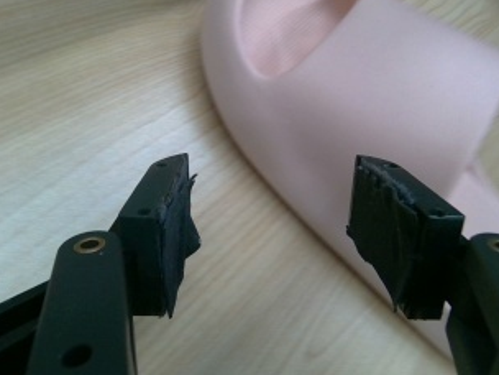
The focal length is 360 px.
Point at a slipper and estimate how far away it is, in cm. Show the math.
Pixel: (343, 76)
Opposite edges: (239, 144), (490, 119)
Apparent span = √((490 − 239)² + (144 − 119)²) = 252 px
Real span ≈ 9.8 cm
Depth = focal length × real span / apparent span = 360 × 9.8 / 252 = 14.0 cm
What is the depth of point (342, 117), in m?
0.14
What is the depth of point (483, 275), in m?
0.06
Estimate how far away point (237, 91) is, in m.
0.16
